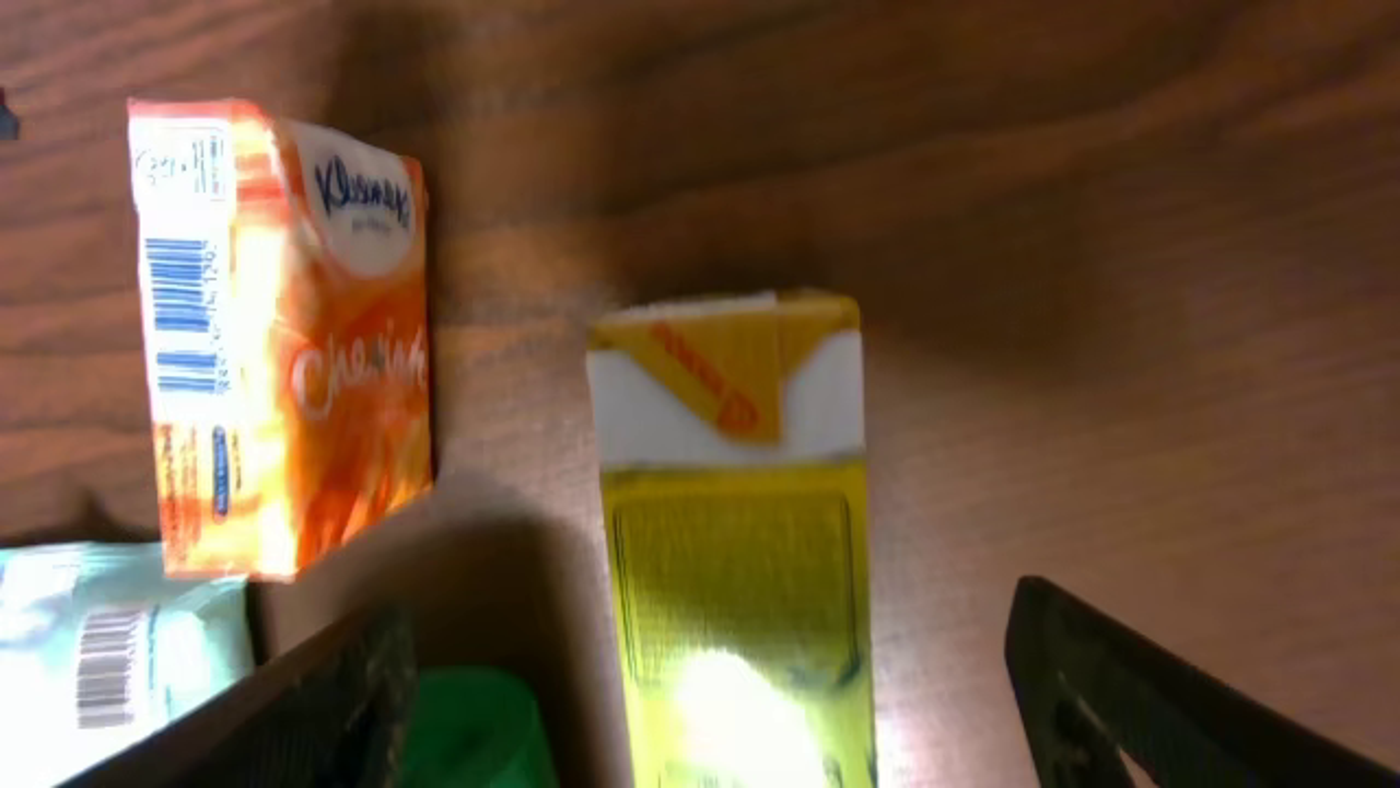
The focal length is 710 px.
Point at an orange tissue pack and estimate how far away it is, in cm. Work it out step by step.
Location: (285, 329)
Edge pixels: (275, 119), (288, 579)
Size in pixels = sqrt((288 - 275)^2 + (579 - 119)^2) = 460 px
Real size ≈ 7.1 cm
Depth = focal length * real size / size in pixels = 710 * 7.1 / 460 = 11.0 cm
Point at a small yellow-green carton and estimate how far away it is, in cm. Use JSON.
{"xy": [733, 546], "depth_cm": 10.0}
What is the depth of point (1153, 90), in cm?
13.9
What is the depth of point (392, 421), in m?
0.139
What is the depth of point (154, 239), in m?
0.106
